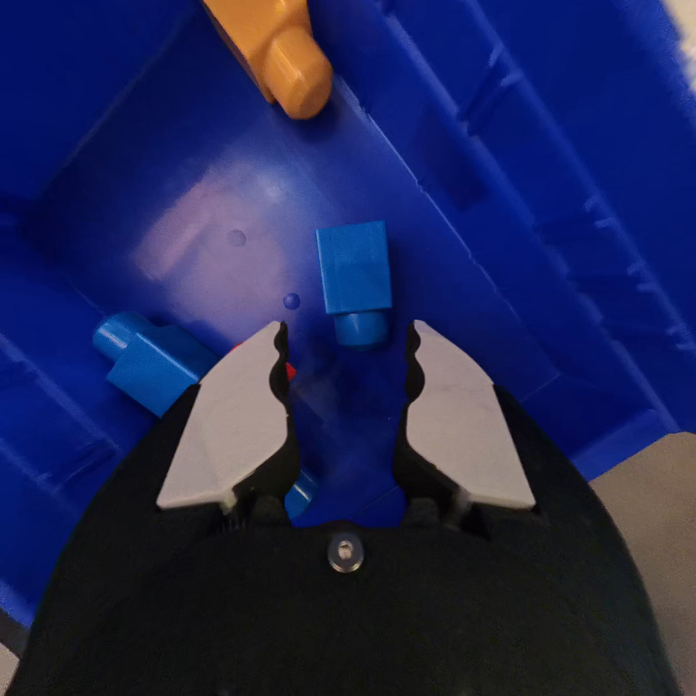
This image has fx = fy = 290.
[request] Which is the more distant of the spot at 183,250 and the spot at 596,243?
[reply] the spot at 183,250
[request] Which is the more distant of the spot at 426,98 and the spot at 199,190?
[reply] the spot at 199,190
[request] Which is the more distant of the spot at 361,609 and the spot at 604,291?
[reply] the spot at 604,291
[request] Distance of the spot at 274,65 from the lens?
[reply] 119 mm
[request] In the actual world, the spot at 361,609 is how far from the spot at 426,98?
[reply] 146 mm
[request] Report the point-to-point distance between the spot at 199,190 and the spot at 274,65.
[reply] 69 mm
